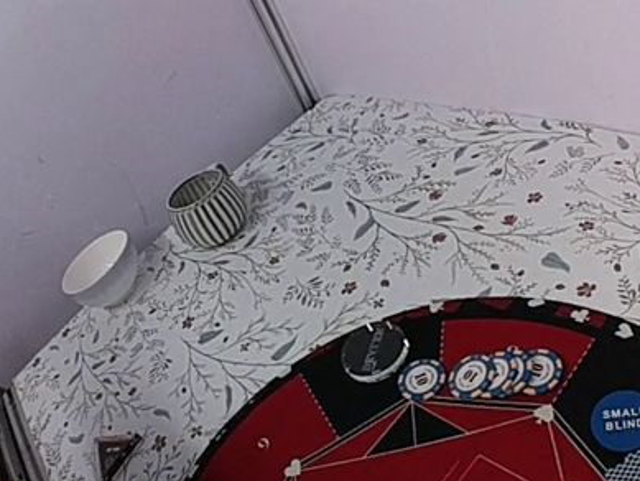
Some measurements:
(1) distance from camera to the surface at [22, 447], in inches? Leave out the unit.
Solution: 23.9
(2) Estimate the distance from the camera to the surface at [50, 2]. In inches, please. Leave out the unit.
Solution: 27.9
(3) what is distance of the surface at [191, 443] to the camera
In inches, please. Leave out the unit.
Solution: 19.6
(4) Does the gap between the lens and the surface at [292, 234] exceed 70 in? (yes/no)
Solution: no
